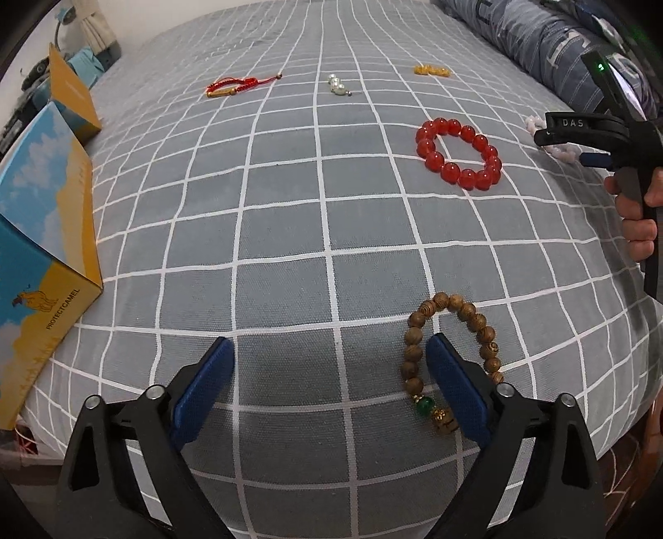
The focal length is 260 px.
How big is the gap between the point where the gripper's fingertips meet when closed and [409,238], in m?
0.07

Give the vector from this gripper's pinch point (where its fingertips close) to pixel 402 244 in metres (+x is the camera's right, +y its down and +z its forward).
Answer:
(0.039, -0.050, 0.001)

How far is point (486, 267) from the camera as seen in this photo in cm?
12.6

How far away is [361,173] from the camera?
153 millimetres

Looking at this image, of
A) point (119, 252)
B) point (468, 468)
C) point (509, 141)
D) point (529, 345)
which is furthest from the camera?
point (509, 141)

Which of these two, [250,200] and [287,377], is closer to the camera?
[287,377]

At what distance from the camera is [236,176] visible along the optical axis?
0.16 metres

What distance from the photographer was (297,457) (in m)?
0.09

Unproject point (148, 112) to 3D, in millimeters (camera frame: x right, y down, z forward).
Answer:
(-258, -226, 239)

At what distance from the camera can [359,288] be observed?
0.396 ft

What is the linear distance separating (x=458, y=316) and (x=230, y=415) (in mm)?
116

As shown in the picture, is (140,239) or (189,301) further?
(140,239)

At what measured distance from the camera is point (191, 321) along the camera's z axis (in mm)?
116

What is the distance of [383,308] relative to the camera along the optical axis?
4.56 inches

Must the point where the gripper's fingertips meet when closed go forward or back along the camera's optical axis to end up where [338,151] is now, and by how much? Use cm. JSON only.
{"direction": "forward", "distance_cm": 3.2}

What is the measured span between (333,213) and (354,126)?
0.09 meters

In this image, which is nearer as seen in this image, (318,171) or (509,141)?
(318,171)

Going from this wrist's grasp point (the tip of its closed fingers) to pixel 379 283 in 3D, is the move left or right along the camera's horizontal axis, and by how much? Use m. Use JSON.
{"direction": "right", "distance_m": 0.025}

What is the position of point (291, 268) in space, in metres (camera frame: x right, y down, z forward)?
(-0.019, -0.002, 0.127)

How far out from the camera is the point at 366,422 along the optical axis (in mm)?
93

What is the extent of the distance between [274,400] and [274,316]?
0.04 metres

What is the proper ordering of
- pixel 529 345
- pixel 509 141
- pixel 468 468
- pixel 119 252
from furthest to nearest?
pixel 509 141 → pixel 119 252 → pixel 529 345 → pixel 468 468

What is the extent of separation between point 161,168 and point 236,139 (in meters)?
0.07

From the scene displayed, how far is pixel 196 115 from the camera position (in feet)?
0.67

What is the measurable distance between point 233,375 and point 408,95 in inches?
10.80

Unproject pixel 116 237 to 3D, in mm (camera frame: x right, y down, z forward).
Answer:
(-166, -27, 145)

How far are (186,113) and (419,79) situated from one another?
0.28 m
